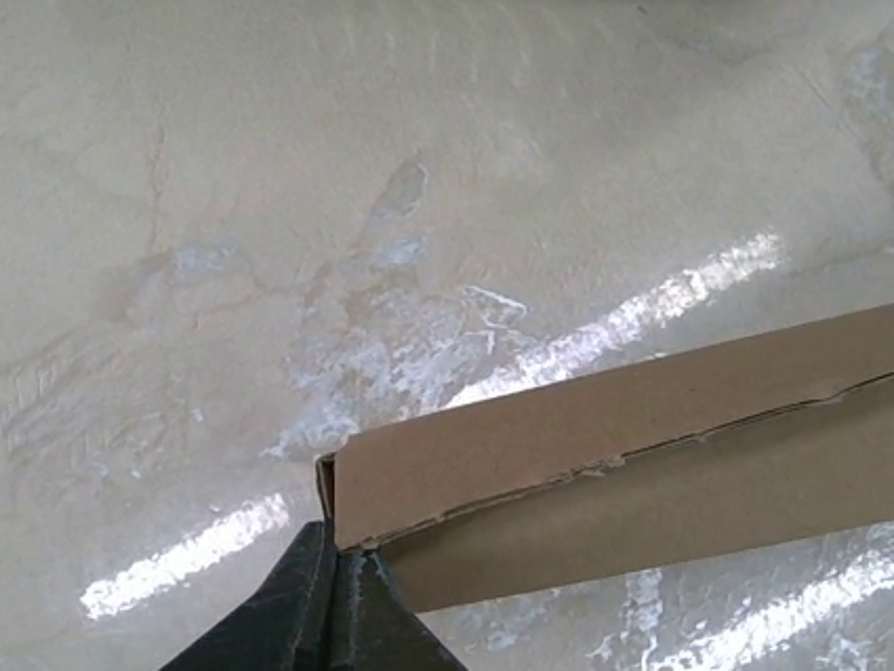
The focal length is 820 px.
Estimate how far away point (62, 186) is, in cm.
31.0
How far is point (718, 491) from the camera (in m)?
0.135
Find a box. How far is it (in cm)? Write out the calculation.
Pixel: (892, 413)
Edges: (676, 356), (722, 555)
Size in pixels = √((722 - 676)² + (555 - 356)²) = 204 px
Actual size ≈ 3.5 cm
Depth = focal length · actual size / size in pixels = 820 · 3.5 / 204 = 14.1 cm
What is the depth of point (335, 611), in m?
0.105
